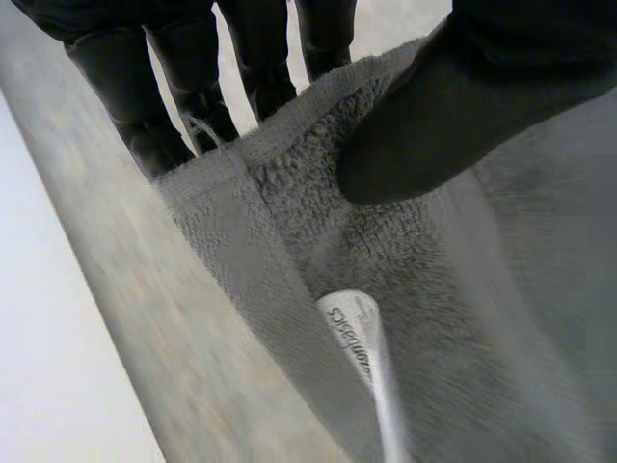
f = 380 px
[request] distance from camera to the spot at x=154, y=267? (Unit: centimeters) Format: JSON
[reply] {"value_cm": 59.5}
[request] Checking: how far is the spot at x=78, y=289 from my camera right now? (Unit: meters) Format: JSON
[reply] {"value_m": 0.579}
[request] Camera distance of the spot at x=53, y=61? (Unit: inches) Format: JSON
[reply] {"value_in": 28.4}
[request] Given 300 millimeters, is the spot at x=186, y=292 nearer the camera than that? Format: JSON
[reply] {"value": false}
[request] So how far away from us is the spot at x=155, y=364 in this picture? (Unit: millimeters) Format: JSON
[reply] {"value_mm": 554}
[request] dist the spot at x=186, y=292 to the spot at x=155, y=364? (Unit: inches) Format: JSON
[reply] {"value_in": 4.4}
